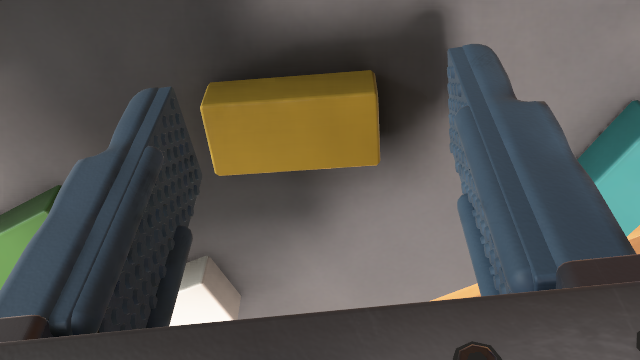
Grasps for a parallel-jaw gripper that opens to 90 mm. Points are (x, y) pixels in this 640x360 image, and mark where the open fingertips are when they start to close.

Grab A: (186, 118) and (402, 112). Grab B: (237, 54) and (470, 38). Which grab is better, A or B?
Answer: A

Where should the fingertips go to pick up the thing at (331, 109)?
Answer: [[286, 42], [301, 178]]

